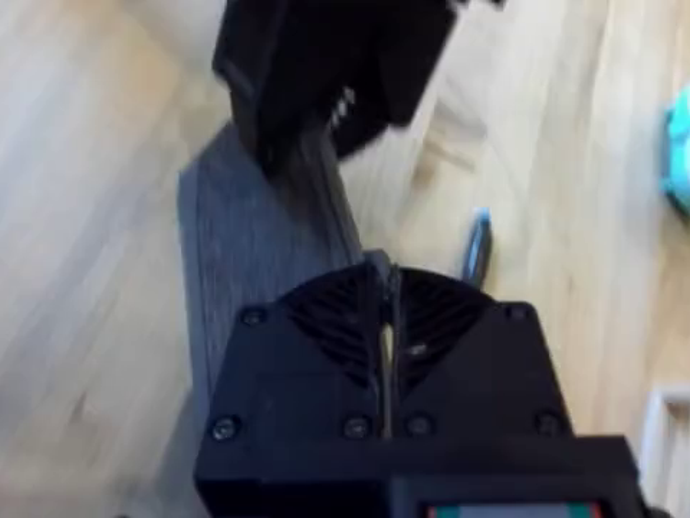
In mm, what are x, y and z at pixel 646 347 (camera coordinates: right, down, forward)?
(237, 70, 400)

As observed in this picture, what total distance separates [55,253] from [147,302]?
50 mm

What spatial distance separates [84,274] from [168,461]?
0.338 feet

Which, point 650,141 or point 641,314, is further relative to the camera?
point 650,141

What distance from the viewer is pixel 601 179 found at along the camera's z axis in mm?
434

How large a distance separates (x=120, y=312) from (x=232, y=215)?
7.6 centimetres

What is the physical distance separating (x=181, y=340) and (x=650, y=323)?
355 millimetres

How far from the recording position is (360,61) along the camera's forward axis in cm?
21.5

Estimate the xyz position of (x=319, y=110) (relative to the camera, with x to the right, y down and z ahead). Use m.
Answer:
(-0.011, -0.064, 0.228)

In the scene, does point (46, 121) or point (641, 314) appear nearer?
point (46, 121)

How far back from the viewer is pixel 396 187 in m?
0.357

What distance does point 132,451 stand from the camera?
0.263 meters

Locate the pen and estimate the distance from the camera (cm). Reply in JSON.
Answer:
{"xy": [476, 249], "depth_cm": 36.0}

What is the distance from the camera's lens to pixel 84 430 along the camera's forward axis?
0.848ft

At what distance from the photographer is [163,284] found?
289mm

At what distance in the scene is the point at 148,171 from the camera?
30.2 cm

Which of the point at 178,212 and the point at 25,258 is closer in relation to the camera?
the point at 25,258

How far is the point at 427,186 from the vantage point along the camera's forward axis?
0.367 meters
